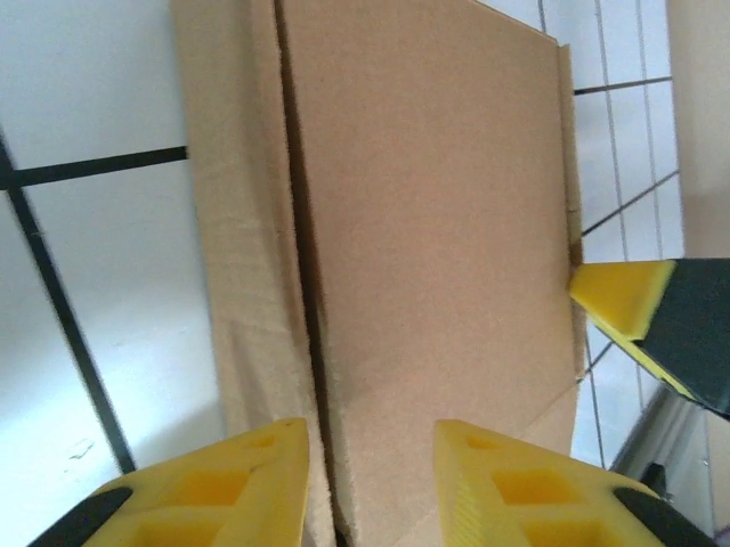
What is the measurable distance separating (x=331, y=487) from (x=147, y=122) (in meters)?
0.113

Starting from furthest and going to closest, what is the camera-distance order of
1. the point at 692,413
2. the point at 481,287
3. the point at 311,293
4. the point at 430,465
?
the point at 692,413 → the point at 481,287 → the point at 430,465 → the point at 311,293

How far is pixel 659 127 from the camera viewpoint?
17.92 inches

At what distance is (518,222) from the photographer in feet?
0.550

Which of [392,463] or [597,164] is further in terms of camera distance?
[597,164]

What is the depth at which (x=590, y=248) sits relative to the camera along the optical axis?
1.111 ft

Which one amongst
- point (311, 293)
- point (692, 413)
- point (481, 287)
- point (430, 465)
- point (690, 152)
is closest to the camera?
point (311, 293)

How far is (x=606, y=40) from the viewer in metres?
0.358

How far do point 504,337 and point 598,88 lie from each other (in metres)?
0.285

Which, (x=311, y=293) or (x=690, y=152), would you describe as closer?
(x=311, y=293)

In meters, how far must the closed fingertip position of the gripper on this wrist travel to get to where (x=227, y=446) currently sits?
0.030

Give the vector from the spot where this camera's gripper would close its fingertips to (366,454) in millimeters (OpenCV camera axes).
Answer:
(0, 11, 19)

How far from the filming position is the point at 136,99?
0.417ft

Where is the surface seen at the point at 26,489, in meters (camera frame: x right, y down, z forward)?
(-0.083, 0.053, 0.111)

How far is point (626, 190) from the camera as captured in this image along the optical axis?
0.393 meters

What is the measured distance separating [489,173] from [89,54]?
0.407ft

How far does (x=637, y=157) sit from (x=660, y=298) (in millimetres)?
305

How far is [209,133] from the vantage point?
0.120m

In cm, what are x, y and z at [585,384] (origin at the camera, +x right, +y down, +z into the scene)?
(16.7, 8.1, 33.6)

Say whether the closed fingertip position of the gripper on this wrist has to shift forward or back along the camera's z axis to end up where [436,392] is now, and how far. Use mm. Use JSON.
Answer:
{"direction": "forward", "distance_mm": 39}

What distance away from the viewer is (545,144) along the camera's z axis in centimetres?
18.4

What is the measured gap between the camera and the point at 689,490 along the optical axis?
555 millimetres

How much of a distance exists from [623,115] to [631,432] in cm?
28.1

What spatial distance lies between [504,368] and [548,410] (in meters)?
0.043

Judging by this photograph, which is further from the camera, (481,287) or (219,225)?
(481,287)

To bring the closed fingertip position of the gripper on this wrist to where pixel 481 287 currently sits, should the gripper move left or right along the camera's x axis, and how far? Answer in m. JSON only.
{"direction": "right", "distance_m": 0.038}

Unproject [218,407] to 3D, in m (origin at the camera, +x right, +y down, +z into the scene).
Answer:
(-0.046, 0.042, 0.144)
